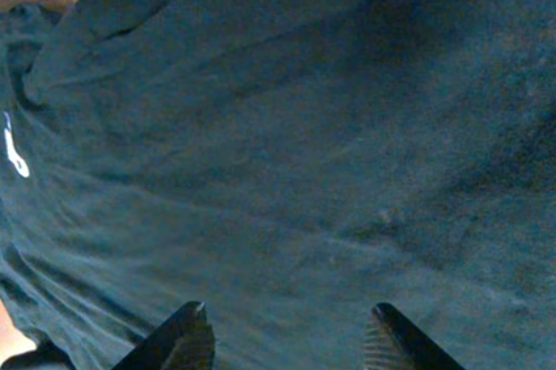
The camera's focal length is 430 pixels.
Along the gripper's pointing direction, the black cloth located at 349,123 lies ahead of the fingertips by eight centimetres.
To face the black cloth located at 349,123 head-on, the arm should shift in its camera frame up.
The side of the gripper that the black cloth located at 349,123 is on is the right.
